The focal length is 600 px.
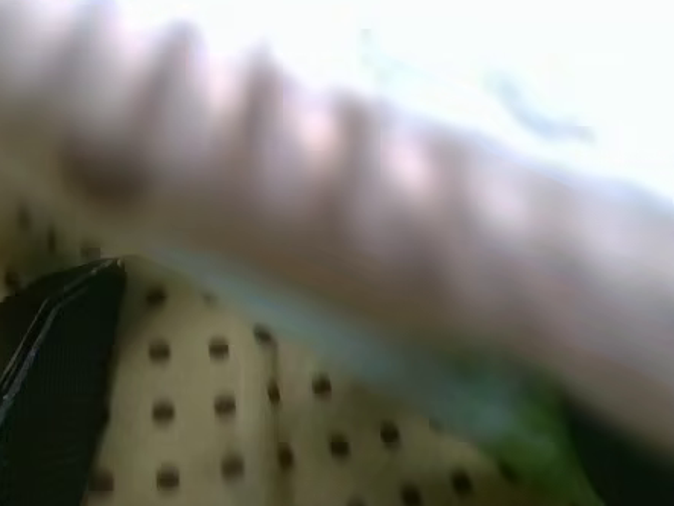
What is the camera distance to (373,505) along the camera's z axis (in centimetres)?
10.1

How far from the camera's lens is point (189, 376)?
96 mm

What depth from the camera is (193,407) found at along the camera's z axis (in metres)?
0.095

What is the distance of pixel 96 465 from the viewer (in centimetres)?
9.3

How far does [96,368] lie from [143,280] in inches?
0.78

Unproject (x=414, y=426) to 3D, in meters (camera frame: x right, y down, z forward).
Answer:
(0.013, 0.030, 0.106)

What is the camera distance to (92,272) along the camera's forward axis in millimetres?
78

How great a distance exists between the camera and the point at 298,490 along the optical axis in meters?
0.097

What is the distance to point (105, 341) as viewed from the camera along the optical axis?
82mm

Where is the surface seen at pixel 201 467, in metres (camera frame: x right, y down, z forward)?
(-0.022, 0.035, 0.098)

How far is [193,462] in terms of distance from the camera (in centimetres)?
9.8
